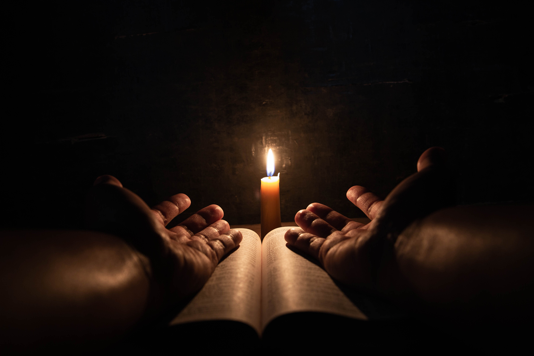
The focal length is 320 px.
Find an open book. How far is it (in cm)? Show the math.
Pixel: (266, 286)
Opposite edges: (178, 313), (353, 297)
Size in pixels = sqrt((353 - 178)**2 + (313 - 297)**2) = 176 px
True size ~ 17.5 cm
Distance from the camera = focal length * true size / size in pixels = 320 * 17.5 / 176 = 31.8 cm
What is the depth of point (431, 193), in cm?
30.2
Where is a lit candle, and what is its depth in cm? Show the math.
Pixel: (271, 198)
Opposite edges: (262, 239), (269, 148)
Size in pixels = sqrt((269 - 262)**2 + (239 - 148)**2) = 91 px
True size ~ 12.9 cm
Distance from the camera = focal length * true size / size in pixels = 320 * 12.9 / 91 = 45.4 cm
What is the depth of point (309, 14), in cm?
49.8
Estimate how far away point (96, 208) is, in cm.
31.5
